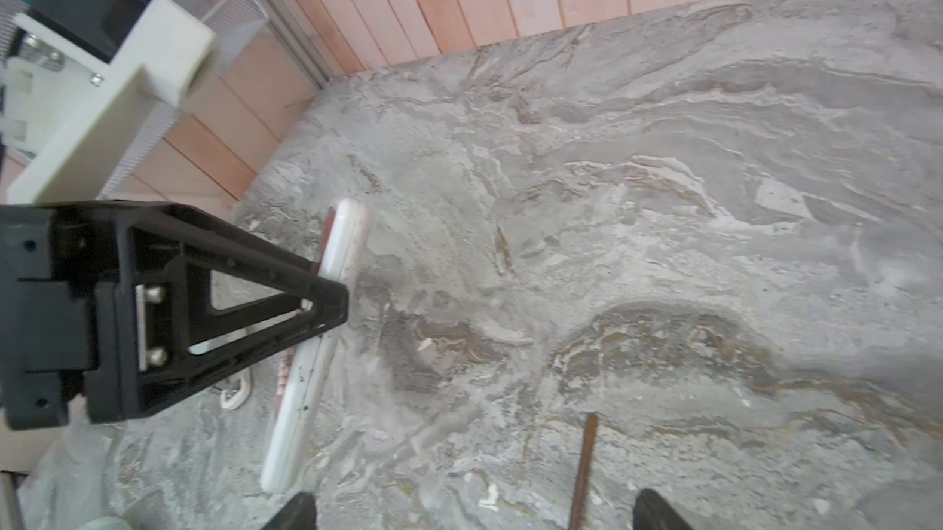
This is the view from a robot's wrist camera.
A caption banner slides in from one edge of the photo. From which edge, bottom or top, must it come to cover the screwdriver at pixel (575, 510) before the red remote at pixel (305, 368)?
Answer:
bottom
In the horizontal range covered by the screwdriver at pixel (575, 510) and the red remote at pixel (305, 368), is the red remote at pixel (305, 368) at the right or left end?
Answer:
left
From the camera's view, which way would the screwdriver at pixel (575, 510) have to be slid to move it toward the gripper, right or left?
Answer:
left
